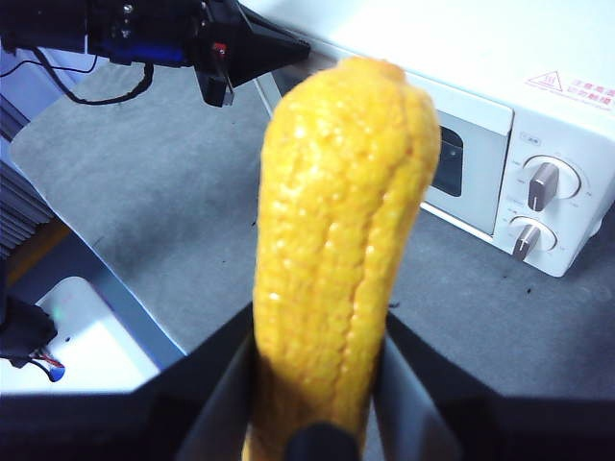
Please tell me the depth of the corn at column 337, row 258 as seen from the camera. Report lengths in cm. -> Looks like 8.7 centimeters.
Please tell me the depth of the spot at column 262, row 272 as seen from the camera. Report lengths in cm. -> Looks like 9.4 centimeters.
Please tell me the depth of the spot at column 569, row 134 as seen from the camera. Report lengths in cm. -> Looks like 25.4 centimeters.
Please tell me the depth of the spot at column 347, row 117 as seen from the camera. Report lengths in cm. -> Looks like 8.1 centimeters.
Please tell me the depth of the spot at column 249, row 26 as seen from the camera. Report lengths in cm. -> Looks like 33.8 centimeters.
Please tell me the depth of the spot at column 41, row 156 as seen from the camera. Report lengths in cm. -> Looks like 69.0 centimeters.
